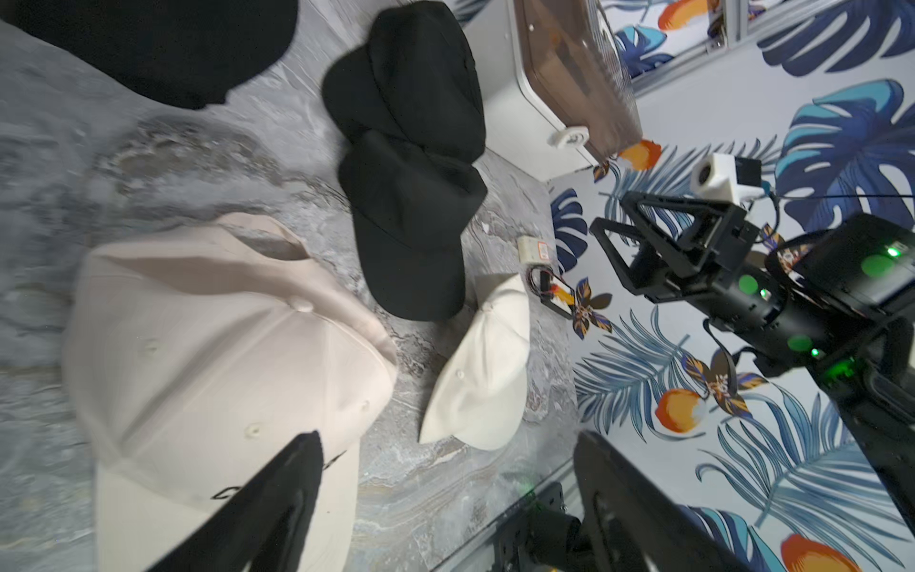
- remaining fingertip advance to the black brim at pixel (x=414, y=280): 27.2 cm.
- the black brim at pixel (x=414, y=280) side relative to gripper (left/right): Left.
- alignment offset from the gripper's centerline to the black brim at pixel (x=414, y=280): Left: 4.2 cm and down: 9.3 cm.
